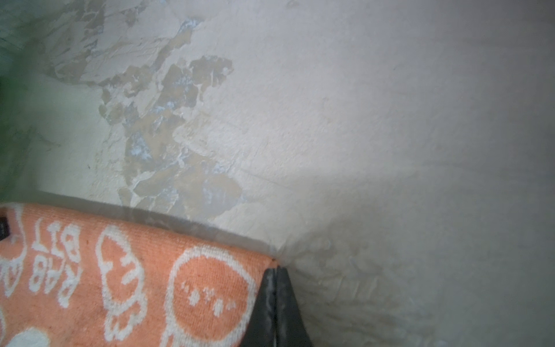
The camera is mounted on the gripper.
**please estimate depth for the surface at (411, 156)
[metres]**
Somewhere near 0.094 m.

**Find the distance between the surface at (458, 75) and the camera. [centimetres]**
9.6 cm or so.

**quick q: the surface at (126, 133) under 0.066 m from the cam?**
no

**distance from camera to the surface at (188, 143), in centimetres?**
The depth is 13.4 cm.

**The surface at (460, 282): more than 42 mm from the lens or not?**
yes

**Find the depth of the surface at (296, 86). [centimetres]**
About 12.0 cm from the camera.

